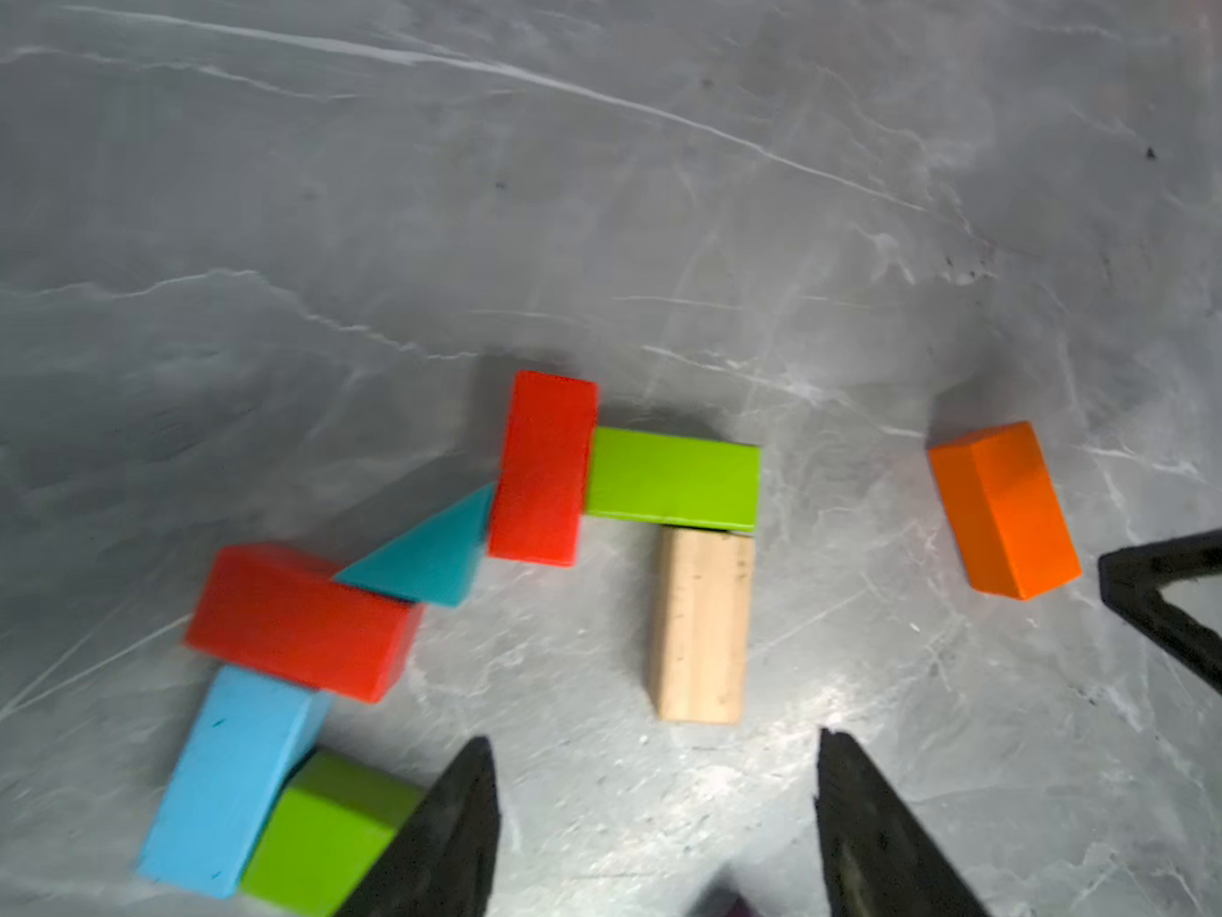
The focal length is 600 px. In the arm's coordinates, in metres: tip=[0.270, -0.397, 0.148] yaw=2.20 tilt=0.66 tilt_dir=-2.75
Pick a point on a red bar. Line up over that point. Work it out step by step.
Red bar: at (551, 418)
Where the gripper would land: (612, 630)
Error right in the picture ≈ -0.024 m
Error up in the picture ≈ 0.068 m
Picture right, in the arm's axes = (cos(yaw), sin(yaw)) = (cos(2.20), sin(2.20)) = (-0.589, 0.808)
Picture up, in the arm's axes = (-sin(yaw), cos(yaw)) = (-0.808, -0.589)
Move = error right × picture right + error up × picture up = -0.024 × (-0.589, 0.808) + 0.068 × (-0.808, -0.589) = (-0.041, -0.059) m
Goal = tip + move = (0.270, -0.397) + (-0.041, -0.059) = (0.229, -0.456) m
Distance to move = √((-0.041)² + (-0.059)²) = 0.072 m
Already lined up (within 0.02 m)? 0.072 ≥ 0.02, so no
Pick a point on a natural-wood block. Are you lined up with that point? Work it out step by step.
Natural-wood block: at (700, 635)
Where the gripper would land: (612, 630)
Error right in the picture ≈ 0.027 m
Error up in the picture ≈ 0.001 m
Picture right, in the arm's axes = (cos(yaw), sin(yaw)) = (cos(2.20), sin(2.20)) = (-0.589, 0.808)
Picture up, in the arm's axes = (-sin(yaw), cos(yaw)) = (-0.808, -0.589)
Move = error right × picture right + error up × picture up = 0.027 × (-0.589, 0.808) + 0.001 × (-0.808, -0.589) = (-0.017, 0.021) m
Goal = tip + move = (0.270, -0.397) + (-0.017, 0.021) = (0.253, -0.376) m
Distance to move = √((-0.017)² + 0.021²) = 0.027 m
Lined up (within 0.02 m)? 0.027 ≥ 0.02, so no
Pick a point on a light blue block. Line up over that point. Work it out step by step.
Light blue block: at (254, 731)
Where the gripper would land: (612, 630)
Error right in the picture ≈ -0.108 m
Error up in the picture ≈ -0.021 m
Picture right, in the arm's axes = (cos(yaw), sin(yaw)) = (cos(2.20), sin(2.20)) = (-0.589, 0.808)
Picture up, in the arm's axes = (-sin(yaw), cos(yaw)) = (-0.808, -0.589)
Move = error right × picture right + error up × picture up = -0.108 × (-0.589, 0.808) + (-0.021) × (-0.808, -0.589) = (0.081, -0.075) m
Goal = tip + move = (0.270, -0.397) + (0.081, -0.075) = (0.351, -0.472) m
Distance to move = √(0.081² + (-0.075)²) = 0.110 m
Already lined up (within 0.02 m)? 0.110 ≥ 0.02, so no
